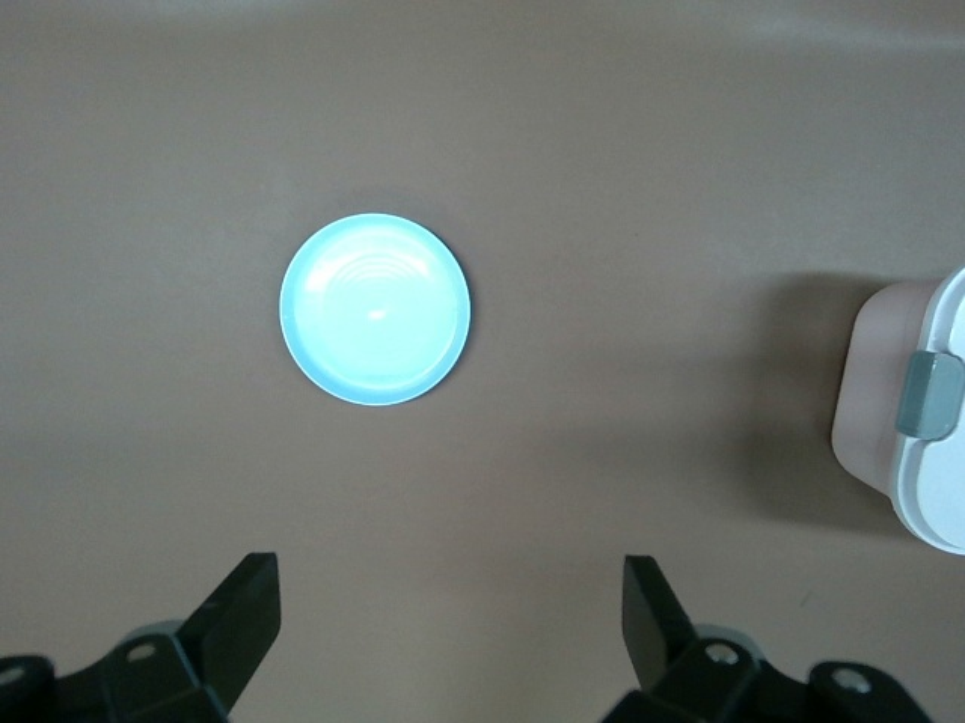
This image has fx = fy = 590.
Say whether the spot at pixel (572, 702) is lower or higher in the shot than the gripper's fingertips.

lower

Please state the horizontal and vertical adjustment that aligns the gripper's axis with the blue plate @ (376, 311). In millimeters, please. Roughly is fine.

100 left, 82 up

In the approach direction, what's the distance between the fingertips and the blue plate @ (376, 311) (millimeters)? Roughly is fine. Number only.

419

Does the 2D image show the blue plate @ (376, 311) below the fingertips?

no

